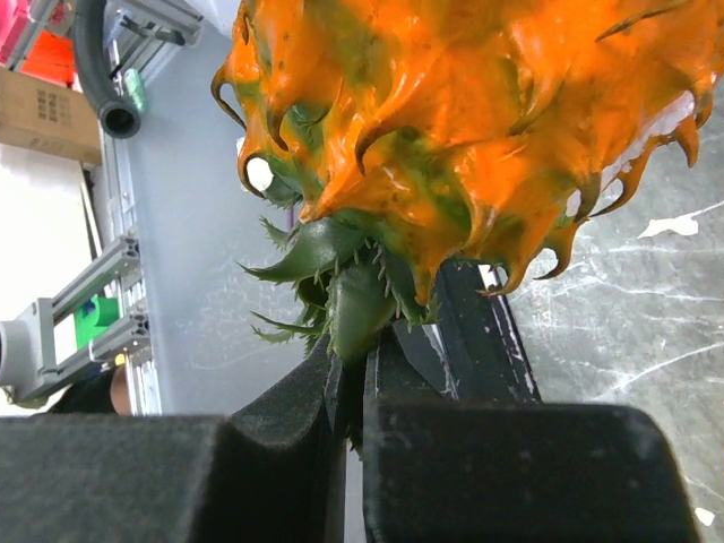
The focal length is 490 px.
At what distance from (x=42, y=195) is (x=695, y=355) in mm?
2918

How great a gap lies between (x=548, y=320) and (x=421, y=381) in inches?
11.19

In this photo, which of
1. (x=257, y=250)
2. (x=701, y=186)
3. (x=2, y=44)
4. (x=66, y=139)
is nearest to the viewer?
(x=701, y=186)

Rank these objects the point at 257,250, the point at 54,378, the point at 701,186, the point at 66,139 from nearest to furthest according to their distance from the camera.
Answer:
the point at 701,186, the point at 257,250, the point at 54,378, the point at 66,139

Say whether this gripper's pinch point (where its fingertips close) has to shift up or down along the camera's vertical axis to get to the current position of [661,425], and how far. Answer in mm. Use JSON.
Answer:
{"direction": "down", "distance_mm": 80}

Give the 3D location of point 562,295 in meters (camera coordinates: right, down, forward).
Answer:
(0.144, 0.017, 0.344)

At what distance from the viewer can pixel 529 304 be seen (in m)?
0.358

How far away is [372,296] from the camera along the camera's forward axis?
4.41 inches

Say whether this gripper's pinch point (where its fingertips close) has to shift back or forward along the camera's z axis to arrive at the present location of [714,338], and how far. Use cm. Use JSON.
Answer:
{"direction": "forward", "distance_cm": 13.5}

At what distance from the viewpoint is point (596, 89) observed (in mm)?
84

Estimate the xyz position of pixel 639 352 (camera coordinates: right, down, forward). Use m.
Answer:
(0.181, 0.053, 0.310)

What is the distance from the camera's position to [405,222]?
9.6 cm

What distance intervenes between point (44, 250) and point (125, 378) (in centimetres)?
202.3

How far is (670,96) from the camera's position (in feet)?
0.290

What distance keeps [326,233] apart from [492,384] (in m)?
0.297

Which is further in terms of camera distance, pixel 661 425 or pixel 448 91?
pixel 661 425

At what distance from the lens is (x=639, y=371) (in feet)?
1.013

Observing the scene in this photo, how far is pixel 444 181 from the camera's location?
0.298 feet

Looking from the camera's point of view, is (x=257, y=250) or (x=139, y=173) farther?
(x=139, y=173)

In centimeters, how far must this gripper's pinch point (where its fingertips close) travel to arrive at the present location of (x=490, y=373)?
25.0

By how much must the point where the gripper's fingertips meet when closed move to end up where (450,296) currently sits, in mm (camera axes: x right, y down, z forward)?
(71, 3, 249)

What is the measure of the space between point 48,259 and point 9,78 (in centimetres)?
88.6

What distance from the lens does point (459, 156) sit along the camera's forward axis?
0.289ft

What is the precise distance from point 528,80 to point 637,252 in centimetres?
28.0

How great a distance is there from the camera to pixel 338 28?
3.42 inches

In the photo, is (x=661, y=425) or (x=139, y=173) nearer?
(x=661, y=425)

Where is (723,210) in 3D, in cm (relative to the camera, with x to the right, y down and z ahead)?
(22.1, -3.7, 28.7)
